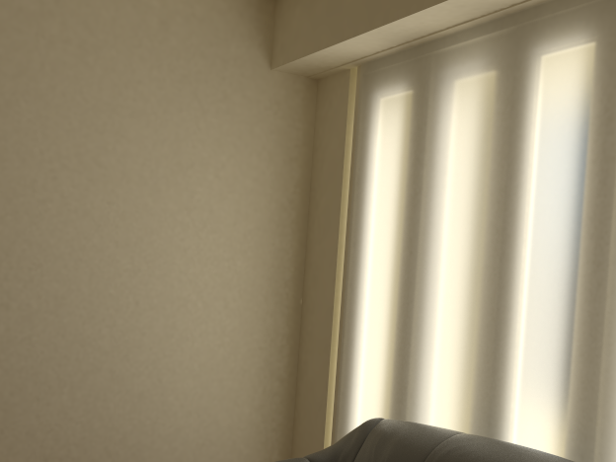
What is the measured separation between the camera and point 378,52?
4.41 m

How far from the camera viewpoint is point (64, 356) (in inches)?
170

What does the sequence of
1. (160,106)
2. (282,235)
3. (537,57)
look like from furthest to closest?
(282,235) → (160,106) → (537,57)

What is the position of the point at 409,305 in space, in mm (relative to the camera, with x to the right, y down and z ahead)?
(467, 346, 4076)

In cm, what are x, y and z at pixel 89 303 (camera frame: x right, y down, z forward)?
(-111, 37, 438)

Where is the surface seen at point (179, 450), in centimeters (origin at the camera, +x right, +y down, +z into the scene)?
(-69, 118, 461)

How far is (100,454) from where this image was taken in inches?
173

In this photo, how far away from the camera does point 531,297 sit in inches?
134

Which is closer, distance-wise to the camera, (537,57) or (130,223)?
(537,57)

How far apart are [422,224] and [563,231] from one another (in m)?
0.86

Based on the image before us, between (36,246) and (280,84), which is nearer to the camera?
(36,246)

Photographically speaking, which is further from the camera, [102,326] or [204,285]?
[204,285]

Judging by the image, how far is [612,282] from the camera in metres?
3.08

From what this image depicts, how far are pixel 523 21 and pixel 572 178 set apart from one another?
28.3 inches

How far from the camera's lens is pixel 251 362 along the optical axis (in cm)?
483

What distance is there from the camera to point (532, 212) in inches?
136

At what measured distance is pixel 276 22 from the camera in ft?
16.1

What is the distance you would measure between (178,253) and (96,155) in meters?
0.67

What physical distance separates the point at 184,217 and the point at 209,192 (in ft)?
0.66

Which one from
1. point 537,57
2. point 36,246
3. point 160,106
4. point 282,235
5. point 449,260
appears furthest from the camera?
point 282,235

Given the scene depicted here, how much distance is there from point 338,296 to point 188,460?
1200 millimetres

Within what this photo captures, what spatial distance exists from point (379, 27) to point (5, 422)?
2575 millimetres

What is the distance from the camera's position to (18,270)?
4212 mm
